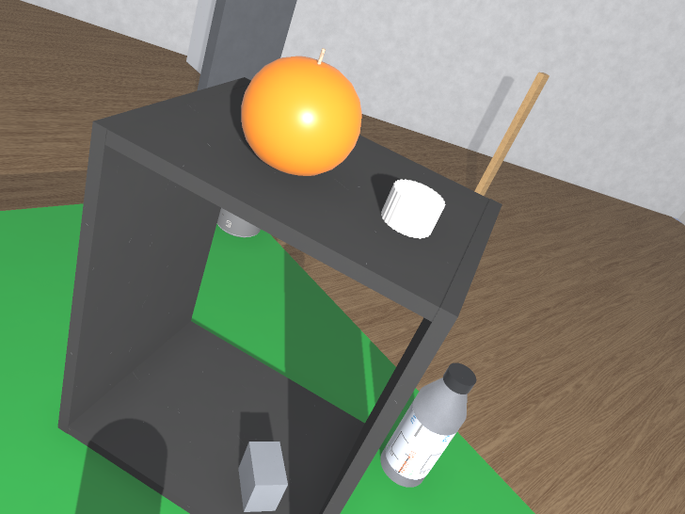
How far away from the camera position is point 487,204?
0.495 m

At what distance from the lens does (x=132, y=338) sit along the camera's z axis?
22.61 inches

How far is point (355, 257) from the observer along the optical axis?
354 mm

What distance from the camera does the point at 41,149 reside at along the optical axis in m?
2.238

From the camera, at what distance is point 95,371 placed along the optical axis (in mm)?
535

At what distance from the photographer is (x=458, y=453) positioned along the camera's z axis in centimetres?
69.9

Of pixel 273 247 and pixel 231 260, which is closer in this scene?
pixel 231 260

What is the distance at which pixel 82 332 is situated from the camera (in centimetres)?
47.8

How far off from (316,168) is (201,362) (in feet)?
1.157

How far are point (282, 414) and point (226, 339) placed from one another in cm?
13.3

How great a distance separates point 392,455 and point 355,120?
0.391 m

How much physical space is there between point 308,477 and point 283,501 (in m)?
0.039

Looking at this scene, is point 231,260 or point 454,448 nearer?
point 454,448

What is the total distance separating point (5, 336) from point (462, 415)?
487 millimetres

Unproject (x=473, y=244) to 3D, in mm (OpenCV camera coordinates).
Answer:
(96, -9, 424)

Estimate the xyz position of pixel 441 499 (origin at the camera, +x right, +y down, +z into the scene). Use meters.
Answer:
(0.109, 0.266, 0.636)

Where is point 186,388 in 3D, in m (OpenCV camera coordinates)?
(-0.169, 0.142, 0.622)

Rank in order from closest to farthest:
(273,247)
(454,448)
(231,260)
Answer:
1. (454,448)
2. (231,260)
3. (273,247)

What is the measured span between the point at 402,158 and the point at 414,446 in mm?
298

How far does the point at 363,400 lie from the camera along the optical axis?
2.347 feet

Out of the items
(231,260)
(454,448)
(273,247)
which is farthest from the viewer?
(273,247)

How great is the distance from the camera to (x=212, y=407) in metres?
0.614
